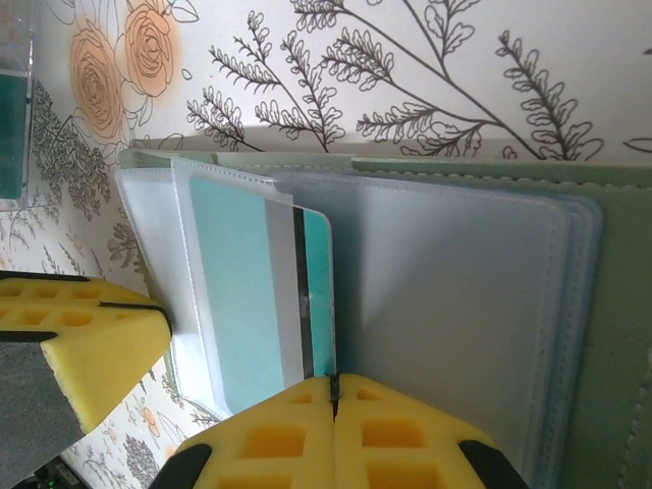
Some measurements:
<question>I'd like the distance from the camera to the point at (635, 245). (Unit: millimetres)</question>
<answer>62 millimetres</answer>
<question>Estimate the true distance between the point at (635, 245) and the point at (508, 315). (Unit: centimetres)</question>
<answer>3 centimetres</answer>
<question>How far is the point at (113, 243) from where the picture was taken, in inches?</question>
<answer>7 inches</answer>
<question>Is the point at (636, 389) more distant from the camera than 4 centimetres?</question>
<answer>yes</answer>
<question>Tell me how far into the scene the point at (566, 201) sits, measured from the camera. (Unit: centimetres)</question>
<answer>7 centimetres</answer>
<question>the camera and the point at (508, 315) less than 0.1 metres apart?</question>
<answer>yes</answer>
